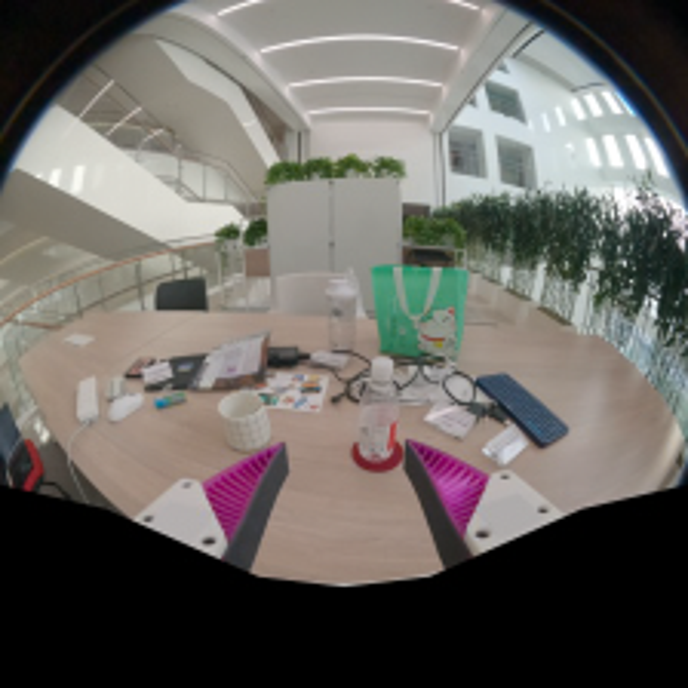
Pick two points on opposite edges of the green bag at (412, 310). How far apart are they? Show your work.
Physical size ~ 23.5 cm
Opposite edges: (376, 310), (462, 310)
Size in pixels = 462 - 376 = 86 px
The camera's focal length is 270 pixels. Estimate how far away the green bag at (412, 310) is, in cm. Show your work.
Depth = focal length * physical size / size in pixels = 270 * 23.5 / 86 = 73.8 cm
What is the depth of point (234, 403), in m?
0.449
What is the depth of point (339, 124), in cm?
593.0
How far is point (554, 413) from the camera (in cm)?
47.0
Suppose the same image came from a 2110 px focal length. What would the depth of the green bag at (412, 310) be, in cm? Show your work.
Depth = focal length * physical size / size in pixels = 2110 * 23.5 / 86 = 576.6 cm
